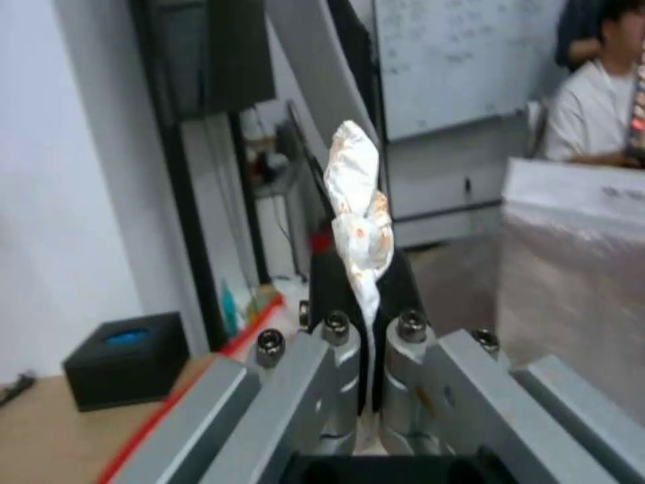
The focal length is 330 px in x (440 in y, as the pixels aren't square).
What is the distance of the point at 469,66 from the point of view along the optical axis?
2.492m

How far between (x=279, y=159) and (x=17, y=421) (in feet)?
5.989

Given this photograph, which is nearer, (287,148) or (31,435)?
(31,435)

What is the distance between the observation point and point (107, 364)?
64.5 cm

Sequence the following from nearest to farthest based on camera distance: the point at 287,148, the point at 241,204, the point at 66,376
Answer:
1. the point at 66,376
2. the point at 241,204
3. the point at 287,148

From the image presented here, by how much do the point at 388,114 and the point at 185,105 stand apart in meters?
2.082

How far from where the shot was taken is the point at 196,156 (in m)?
1.021

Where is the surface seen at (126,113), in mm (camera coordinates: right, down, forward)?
(-453, -220, 749)

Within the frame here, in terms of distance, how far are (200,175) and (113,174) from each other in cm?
34.2

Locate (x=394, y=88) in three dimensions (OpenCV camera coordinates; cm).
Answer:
(56.0, -89.9, 256.3)

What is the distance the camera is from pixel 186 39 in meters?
0.801

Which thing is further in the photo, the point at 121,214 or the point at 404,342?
the point at 121,214

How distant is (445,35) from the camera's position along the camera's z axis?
243.0 cm

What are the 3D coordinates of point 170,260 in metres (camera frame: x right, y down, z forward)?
(-0.411, 0.039, 0.876)

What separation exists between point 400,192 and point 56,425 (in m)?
2.625

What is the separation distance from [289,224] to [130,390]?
4.515 feet

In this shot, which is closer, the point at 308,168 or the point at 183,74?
the point at 183,74

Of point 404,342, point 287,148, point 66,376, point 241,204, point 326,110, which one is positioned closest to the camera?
point 404,342

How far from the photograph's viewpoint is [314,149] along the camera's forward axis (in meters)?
2.804

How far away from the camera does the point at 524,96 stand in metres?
2.528

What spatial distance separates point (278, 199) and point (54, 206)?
47.86 inches

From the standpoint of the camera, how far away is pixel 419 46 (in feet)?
8.065

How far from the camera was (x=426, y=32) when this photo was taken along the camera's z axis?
243.2cm
